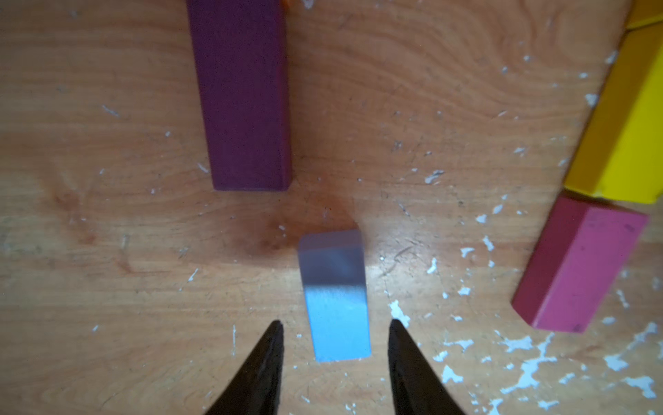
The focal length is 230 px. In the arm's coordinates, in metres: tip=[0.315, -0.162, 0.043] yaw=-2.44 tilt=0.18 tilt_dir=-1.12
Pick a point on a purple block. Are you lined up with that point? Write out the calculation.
Purple block: at (238, 30)
Spot straight below the gripper: (335, 319)
Offset right in the image ≈ -0.031 m
Offset up in the image ≈ 0.103 m
Image right, in the arm's axes = (cos(yaw), sin(yaw)) = (cos(-2.44), sin(-2.44)) = (-0.764, -0.645)
Image up, in the arm's axes = (-sin(yaw), cos(yaw)) = (0.645, -0.764)
Move = offset right × image right + offset up × image up = -0.031 × (-0.764, -0.645) + 0.103 × (0.645, -0.764) = (0.090, -0.059) m
Target = tip + move = (0.315, -0.162) + (0.090, -0.059) = (0.405, -0.221) m
Distance to move = √(0.090² + (-0.059)²) = 0.108 m
Lined up (within 0.02 m)? 0.108 ≥ 0.02, so no
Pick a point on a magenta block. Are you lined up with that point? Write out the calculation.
Magenta block: at (590, 234)
Spot straight below the gripper: (335, 319)
Offset right in the image ≈ 0.111 m
Offset up in the image ≈ 0.033 m
Image right, in the arm's axes = (cos(yaw), sin(yaw)) = (cos(-2.44), sin(-2.44)) = (-0.764, -0.645)
Image up, in the arm's axes = (-sin(yaw), cos(yaw)) = (0.645, -0.764)
Move = offset right × image right + offset up × image up = 0.111 × (-0.764, -0.645) + 0.033 × (0.645, -0.764) = (-0.064, -0.097) m
Target = tip + move = (0.315, -0.162) + (-0.064, -0.097) = (0.251, -0.259) m
Distance to move = √((-0.064)² + (-0.097)²) = 0.116 m
Lined up (within 0.02 m)? 0.116 ≥ 0.02, so no
